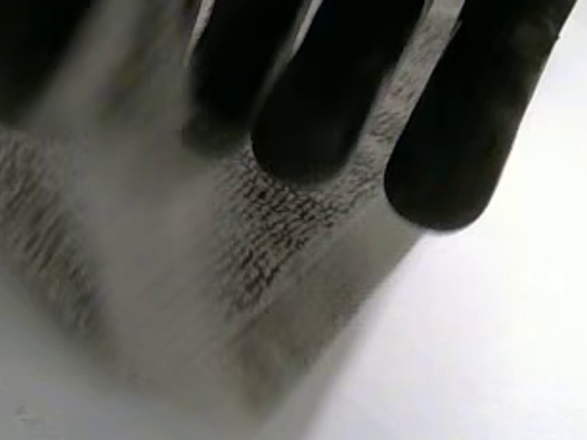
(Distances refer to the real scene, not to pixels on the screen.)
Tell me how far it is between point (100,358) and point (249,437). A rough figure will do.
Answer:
3 centimeters
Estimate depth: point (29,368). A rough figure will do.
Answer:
13 centimeters
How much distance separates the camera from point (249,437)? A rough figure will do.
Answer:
14 centimeters
